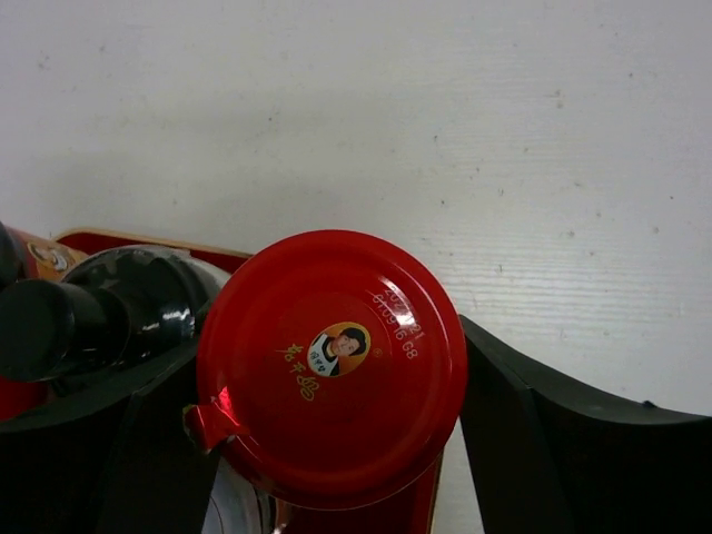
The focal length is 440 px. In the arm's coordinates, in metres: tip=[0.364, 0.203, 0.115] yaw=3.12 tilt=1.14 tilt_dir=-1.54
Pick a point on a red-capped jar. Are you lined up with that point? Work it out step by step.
Red-capped jar: pixel (332, 356)
Where the gripper would land if lowered vertically: (343, 327)
Gap right in the image ≈ 0.003 m
Gap up in the image ≈ -0.012 m
Image right, in the arm's axes = (cos(yaw), sin(yaw)) = (cos(3.12), sin(3.12)) = (-1.000, 0.022)
Image up, in the arm's axes = (-sin(yaw), cos(yaw)) = (-0.022, -1.000)
Move = gap right · image right + gap up · image up = 0.003 · (-1.000, 0.022) + (-0.012) · (-0.022, -1.000) = (-0.003, 0.012) m
Goal = tip + move = (0.364, 0.203) + (-0.003, 0.012) = (0.361, 0.215) m
Length of the move = √((-0.003)² + 0.012²) = 0.012 m
Lined up (within 0.02 m)? 0.012 < 0.02, so yes
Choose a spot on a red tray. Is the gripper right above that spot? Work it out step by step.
Red tray: pixel (404, 512)
Where the gripper would land if lowered vertically: (343, 327)
Gap right in the image ≈ 0.017 m
Gap up in the image ≈ -0.079 m
Image right, in the arm's axes = (cos(yaw), sin(yaw)) = (cos(3.12), sin(3.12)) = (-1.000, 0.022)
Image up, in the arm's axes = (-sin(yaw), cos(yaw)) = (-0.022, -1.000)
Move = gap right · image right + gap up · image up = 0.017 · (-1.000, 0.022) + (-0.079) · (-0.022, -1.000) = (-0.015, 0.079) m
Goal = tip + move = (0.364, 0.203) + (-0.015, 0.079) = (0.349, 0.282) m
Length of the move = √((-0.015)² + 0.079²) = 0.080 m
Lined up (within 0.02 m)? 0.080 ≥ 0.02, so no
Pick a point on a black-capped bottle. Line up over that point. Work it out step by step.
Black-capped bottle: pixel (129, 303)
Where the gripper would land if lowered vertically: (343, 327)
Gap right in the image ≈ -0.056 m
Gap up in the image ≈ 0.004 m
Image right, in the arm's axes = (cos(yaw), sin(yaw)) = (cos(3.12), sin(3.12)) = (-1.000, 0.022)
Image up, in the arm's axes = (-sin(yaw), cos(yaw)) = (-0.022, -1.000)
Move = gap right · image right + gap up · image up = -0.056 · (-1.000, 0.022) + 0.004 · (-0.022, -1.000) = (0.056, -0.005) m
Goal = tip + move = (0.364, 0.203) + (0.056, -0.005) = (0.420, 0.198) m
Length of the move = √(0.056² + (-0.005)²) = 0.056 m
Lined up already (within 0.02 m)? 0.056 ≥ 0.02, so no
